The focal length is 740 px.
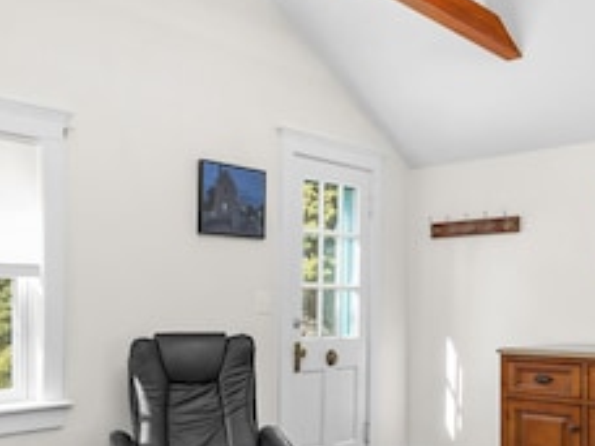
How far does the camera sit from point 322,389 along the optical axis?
4590 millimetres

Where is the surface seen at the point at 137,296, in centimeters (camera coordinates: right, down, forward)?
(-80, 37, 362)

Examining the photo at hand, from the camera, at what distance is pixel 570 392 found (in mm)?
3894

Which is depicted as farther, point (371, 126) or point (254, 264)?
point (371, 126)

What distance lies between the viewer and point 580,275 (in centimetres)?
456

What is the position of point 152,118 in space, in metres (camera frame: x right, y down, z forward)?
(-0.74, -0.51, 3.77)

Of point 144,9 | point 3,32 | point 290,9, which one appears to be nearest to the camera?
point 3,32

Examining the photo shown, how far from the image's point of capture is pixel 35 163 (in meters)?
3.29

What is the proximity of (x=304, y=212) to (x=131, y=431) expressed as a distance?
175 cm

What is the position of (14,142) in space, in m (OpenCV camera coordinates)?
(-1.24, -0.34, 3.23)

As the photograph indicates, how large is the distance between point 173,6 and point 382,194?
195cm

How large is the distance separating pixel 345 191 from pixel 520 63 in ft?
4.28

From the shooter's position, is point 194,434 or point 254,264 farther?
point 254,264

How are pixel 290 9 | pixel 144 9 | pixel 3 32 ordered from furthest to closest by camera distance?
1. pixel 290 9
2. pixel 144 9
3. pixel 3 32

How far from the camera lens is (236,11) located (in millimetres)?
4276

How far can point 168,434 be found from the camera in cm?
323

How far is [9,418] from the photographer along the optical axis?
3.02 metres

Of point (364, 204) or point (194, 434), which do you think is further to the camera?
point (364, 204)

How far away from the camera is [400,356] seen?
17.1ft

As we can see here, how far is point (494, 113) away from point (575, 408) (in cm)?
181

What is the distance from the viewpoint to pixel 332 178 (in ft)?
15.8

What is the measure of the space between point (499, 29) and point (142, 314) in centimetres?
236

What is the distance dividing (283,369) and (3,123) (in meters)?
2.11
